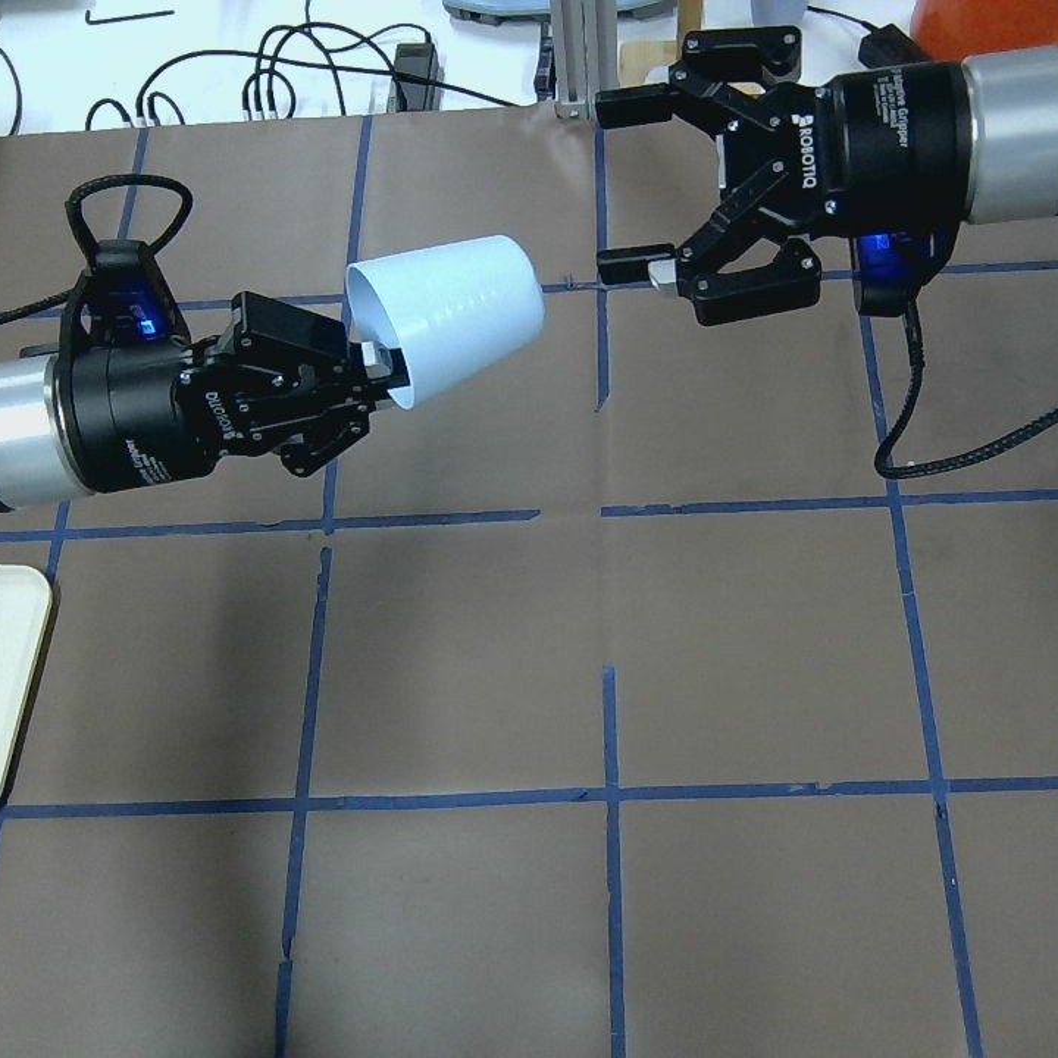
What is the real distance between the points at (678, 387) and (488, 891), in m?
0.46
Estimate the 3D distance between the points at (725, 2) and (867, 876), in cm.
100.6
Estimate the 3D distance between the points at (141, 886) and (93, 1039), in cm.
10.5
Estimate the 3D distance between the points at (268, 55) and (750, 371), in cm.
70.0
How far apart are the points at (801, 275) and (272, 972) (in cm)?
61.3
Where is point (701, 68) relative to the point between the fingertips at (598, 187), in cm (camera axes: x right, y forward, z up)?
5.2, 0.7, 6.3
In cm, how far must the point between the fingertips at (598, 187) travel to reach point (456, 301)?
9.2
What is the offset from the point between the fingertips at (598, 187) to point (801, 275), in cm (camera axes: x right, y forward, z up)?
9.1, -4.8, -5.6
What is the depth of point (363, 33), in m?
1.23
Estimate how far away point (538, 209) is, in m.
1.03
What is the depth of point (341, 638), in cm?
84.7
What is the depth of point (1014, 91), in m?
0.44
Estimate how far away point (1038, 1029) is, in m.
0.71
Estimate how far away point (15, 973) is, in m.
0.76
